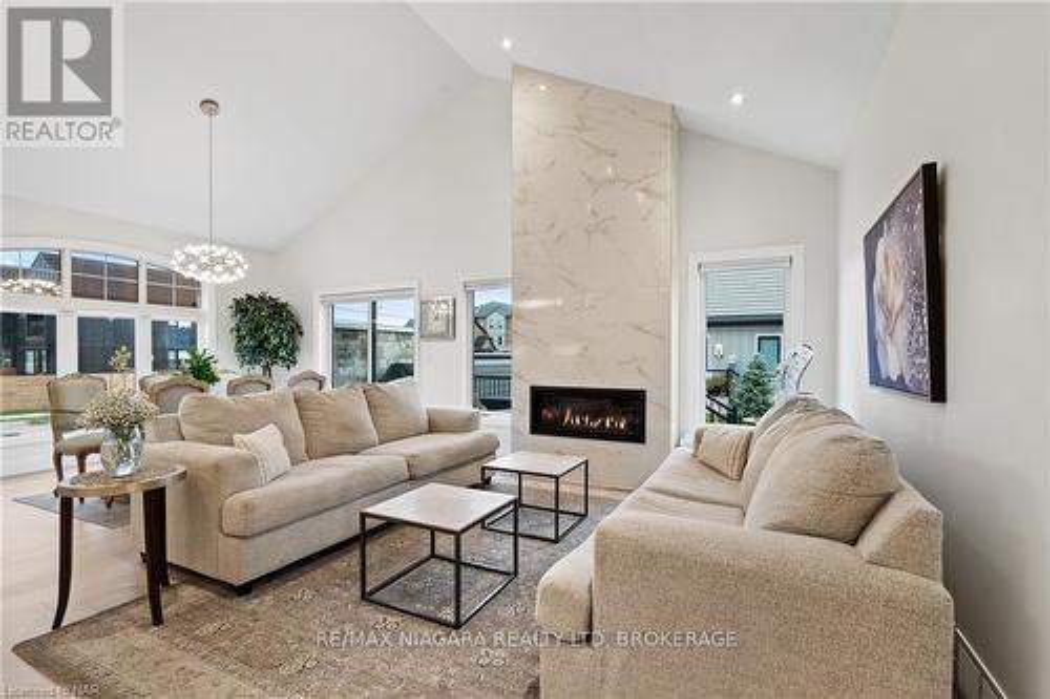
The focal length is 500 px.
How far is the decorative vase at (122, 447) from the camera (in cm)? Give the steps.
Endpoints: (121, 426), (121, 477)
Physical span ≈ 22.9 cm
Span in the image = 477 - 426 = 51 px
Depth = focal length × physical span / span in the image = 500 × 22.9 / 51 = 224.5 cm
